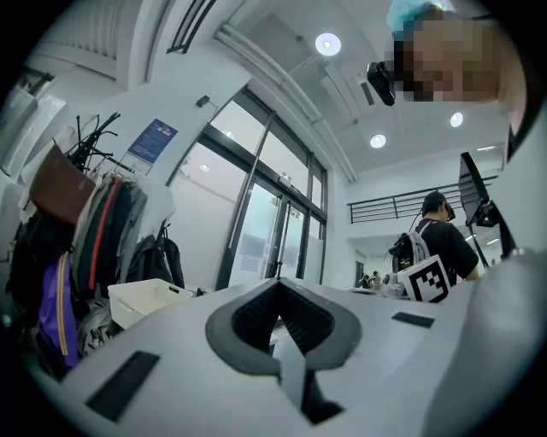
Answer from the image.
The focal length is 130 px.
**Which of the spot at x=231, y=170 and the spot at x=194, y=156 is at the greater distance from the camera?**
the spot at x=231, y=170

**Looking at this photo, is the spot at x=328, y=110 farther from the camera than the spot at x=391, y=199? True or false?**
false

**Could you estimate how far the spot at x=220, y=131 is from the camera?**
1.59 m

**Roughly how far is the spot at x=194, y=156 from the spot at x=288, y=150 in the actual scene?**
2.14 m

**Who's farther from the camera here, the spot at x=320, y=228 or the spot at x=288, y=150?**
the spot at x=320, y=228

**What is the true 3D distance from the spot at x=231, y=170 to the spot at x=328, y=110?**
3.31 m

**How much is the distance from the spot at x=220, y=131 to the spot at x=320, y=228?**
3.21 m

